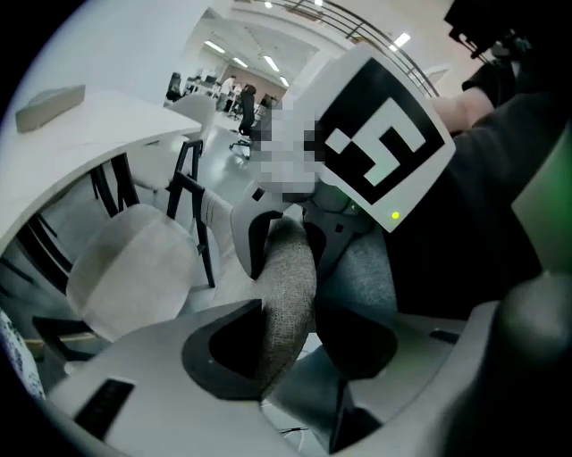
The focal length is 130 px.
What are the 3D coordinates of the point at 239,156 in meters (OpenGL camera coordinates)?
(-0.780, 1.209, -1.961)

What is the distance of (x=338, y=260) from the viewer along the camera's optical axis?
5.36 inches

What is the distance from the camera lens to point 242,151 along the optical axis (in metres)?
2.141

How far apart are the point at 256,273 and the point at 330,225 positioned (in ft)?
0.303

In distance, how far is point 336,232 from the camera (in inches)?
5.04

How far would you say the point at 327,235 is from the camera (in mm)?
129

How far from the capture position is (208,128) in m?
0.535

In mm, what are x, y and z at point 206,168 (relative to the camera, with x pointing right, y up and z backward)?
(-979, 760, -1403)

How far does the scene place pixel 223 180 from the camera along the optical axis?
1.441 meters

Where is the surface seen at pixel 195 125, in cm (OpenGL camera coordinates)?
(-26.5, 30.3, -28.2)

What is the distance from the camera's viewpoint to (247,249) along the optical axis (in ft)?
0.426

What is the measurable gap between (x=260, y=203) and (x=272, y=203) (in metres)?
0.010

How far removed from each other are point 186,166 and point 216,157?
135.9 cm

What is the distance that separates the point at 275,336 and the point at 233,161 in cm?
219.8

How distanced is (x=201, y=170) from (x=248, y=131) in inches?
41.40

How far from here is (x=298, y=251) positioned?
130 mm

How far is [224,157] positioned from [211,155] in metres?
0.199

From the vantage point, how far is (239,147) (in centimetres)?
217.7
